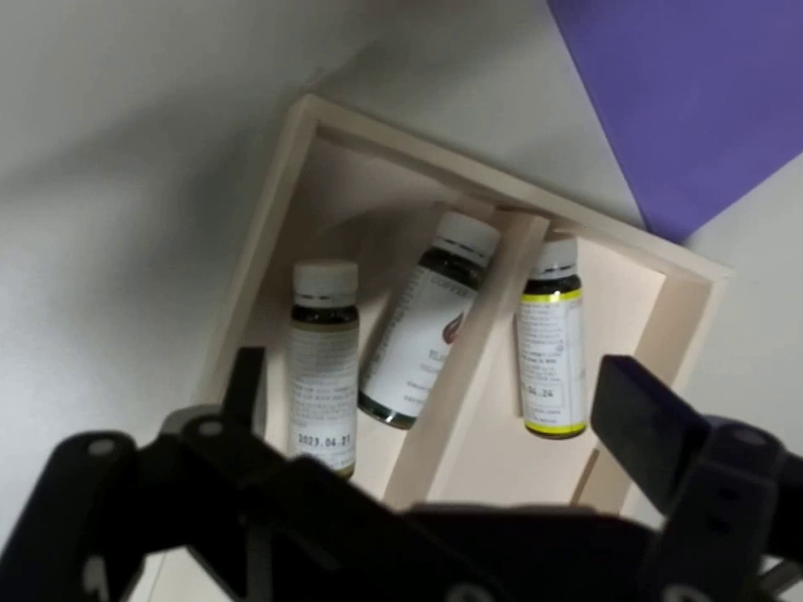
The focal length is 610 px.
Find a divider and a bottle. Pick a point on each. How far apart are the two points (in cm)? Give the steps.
Divider: at (426, 456), depth ≈ 22.6 cm
Bottle: at (447, 272), depth ≈ 21.0 cm
Offset across the image ≈ 6.7 cm
Depth offset = 22.6 - 21.0 = 1.6 cm
Distance = sqrt(offset across the image^2 + depth offset^2) = sqrt(6.7^2 + 1.6^2) = 6.9 cm
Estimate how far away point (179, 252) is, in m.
0.21
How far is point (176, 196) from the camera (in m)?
0.20
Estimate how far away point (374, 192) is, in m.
0.22
